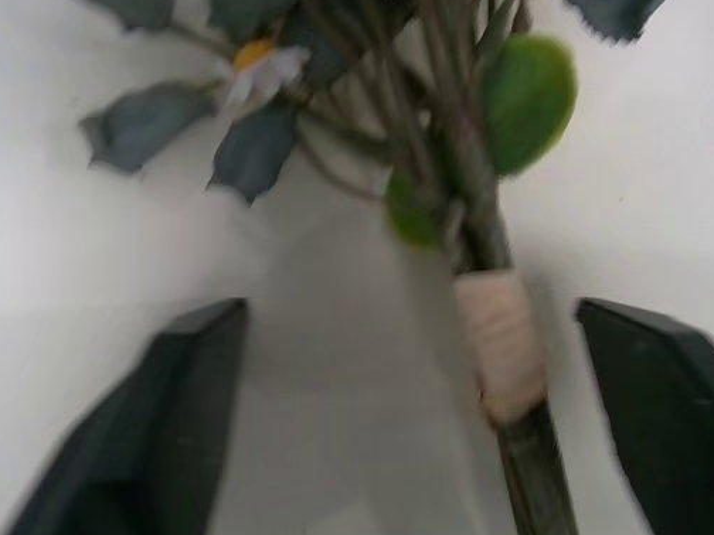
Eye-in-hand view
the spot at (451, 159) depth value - 9.3 centimeters
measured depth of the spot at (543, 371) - 9.2 centimeters
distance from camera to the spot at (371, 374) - 10.6 centimeters
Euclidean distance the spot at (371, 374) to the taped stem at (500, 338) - 2.8 centimeters
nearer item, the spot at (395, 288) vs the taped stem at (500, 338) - the taped stem at (500, 338)
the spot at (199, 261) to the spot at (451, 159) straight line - 5.1 centimeters
